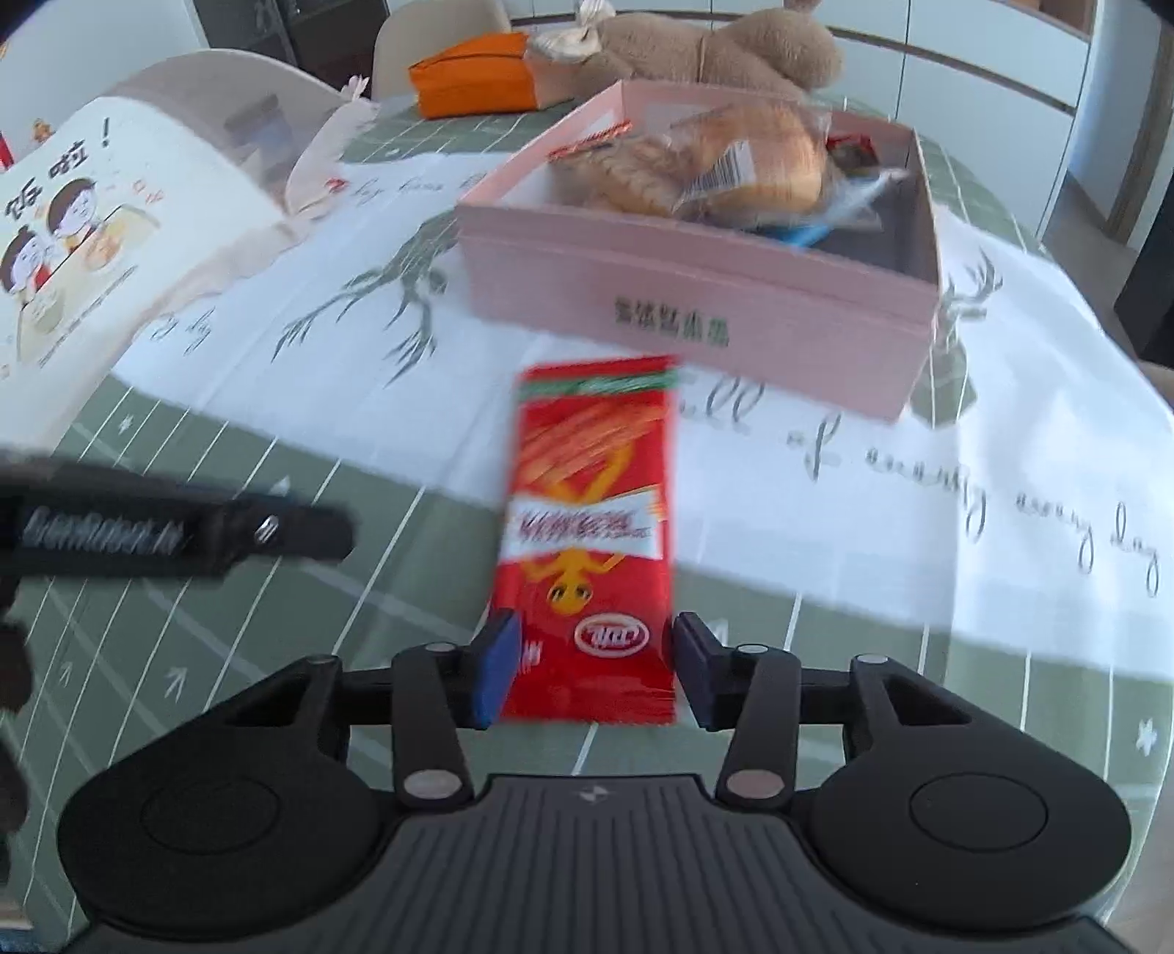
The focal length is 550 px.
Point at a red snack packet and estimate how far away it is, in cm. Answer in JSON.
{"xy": [585, 568], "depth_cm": 16.4}
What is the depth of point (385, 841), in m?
0.046
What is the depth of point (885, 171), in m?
0.207
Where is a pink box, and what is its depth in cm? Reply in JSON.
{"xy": [837, 326], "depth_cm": 17.6}
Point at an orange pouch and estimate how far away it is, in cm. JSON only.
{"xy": [483, 74], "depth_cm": 40.2}
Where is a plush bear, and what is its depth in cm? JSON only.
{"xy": [780, 51], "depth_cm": 30.0}
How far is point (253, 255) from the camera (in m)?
0.339
